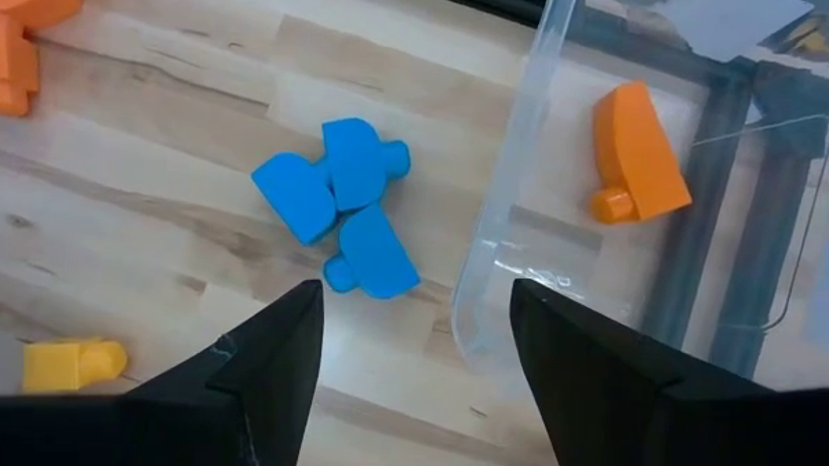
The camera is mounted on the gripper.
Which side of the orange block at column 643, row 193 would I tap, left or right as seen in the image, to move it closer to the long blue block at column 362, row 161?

right

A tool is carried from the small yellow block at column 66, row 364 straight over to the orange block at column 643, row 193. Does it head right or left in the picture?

right

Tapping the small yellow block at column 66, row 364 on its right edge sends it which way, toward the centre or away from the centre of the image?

away from the centre

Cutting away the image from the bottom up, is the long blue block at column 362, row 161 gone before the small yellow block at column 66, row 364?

no

